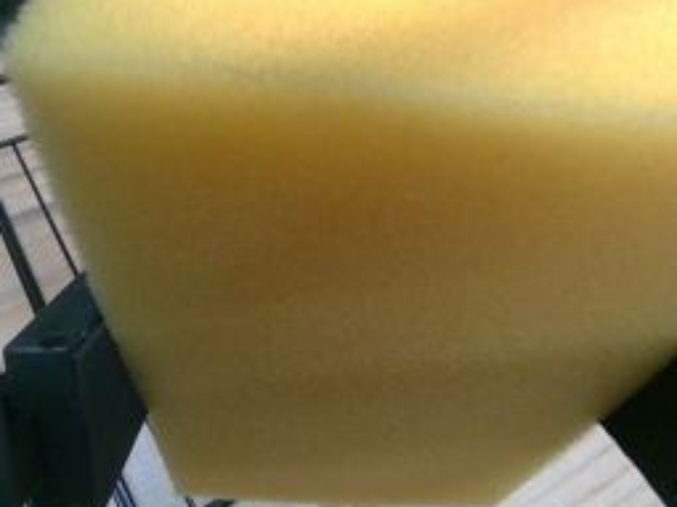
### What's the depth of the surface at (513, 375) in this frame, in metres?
Its depth is about 0.066 metres.

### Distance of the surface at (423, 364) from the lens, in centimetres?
That's 6.4 centimetres.

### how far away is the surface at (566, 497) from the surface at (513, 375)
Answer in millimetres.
It comes to 184 millimetres.

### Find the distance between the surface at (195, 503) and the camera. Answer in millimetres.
Somewhere near 202 millimetres.

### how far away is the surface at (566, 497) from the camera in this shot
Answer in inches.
I'd estimate 8.7 inches.

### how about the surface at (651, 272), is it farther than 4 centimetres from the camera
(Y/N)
Y

